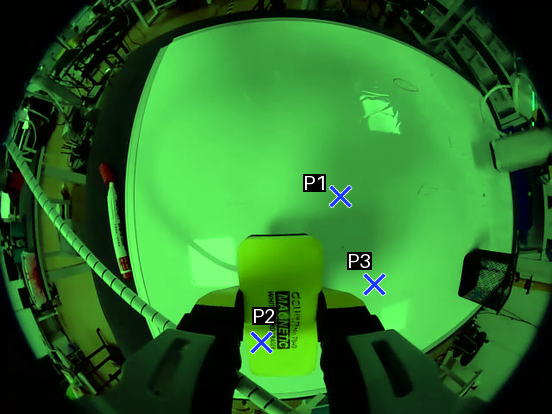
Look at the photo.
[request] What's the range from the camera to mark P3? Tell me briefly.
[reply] Close to 161mm.
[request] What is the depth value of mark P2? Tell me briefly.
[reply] 89mm, roughly.
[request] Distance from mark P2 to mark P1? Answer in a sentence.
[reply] My estimate is 138mm.
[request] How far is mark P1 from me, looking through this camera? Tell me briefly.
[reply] 164mm or so.
